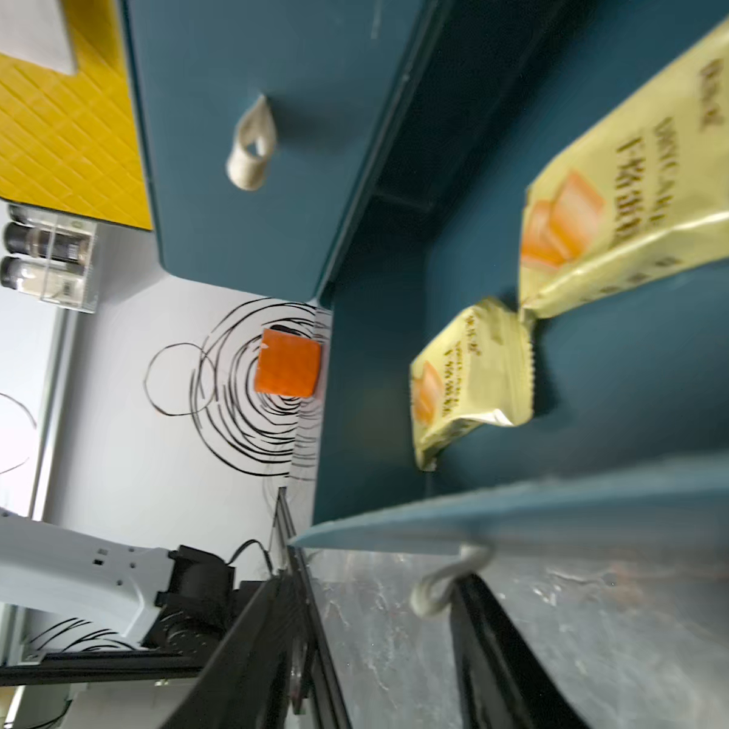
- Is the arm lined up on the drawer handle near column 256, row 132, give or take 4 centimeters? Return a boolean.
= False
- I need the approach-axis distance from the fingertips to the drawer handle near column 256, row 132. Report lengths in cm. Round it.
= 7
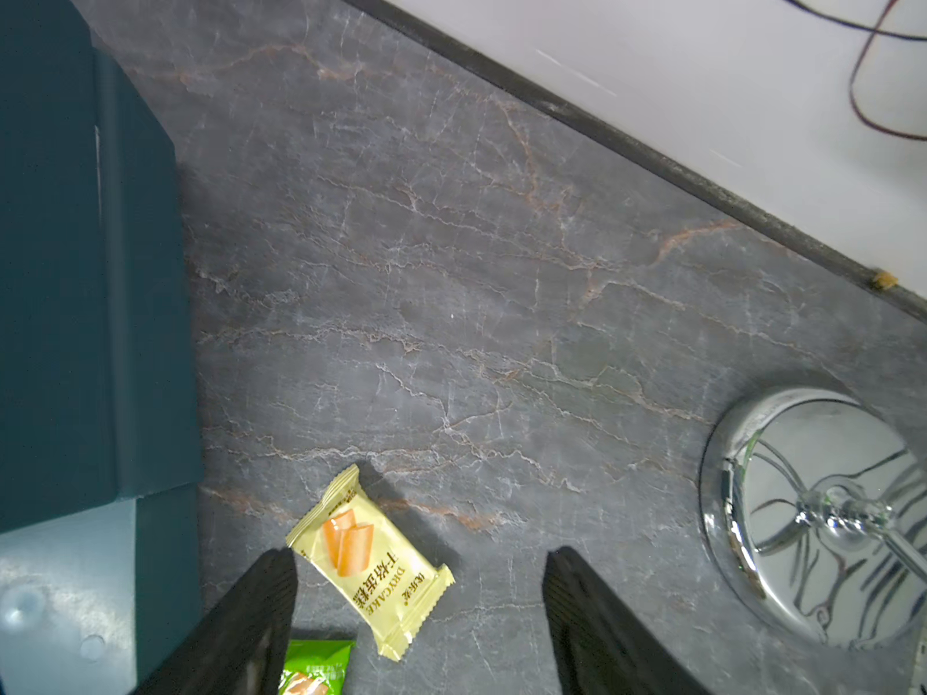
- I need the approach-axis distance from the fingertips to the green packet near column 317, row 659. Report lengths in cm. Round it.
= 5
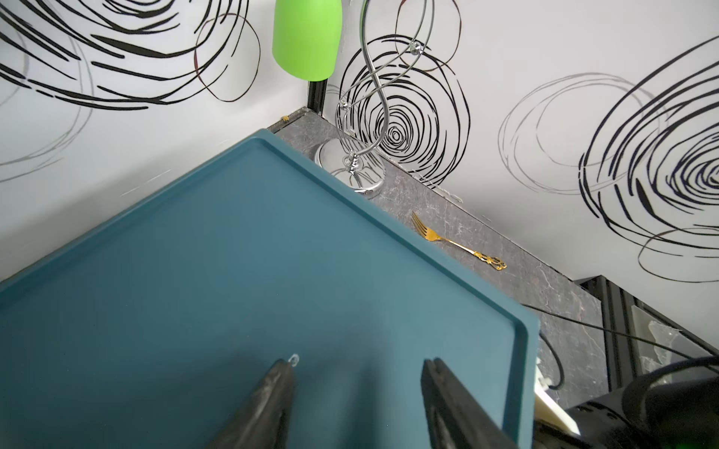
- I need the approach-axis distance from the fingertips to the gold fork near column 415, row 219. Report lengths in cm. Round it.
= 37
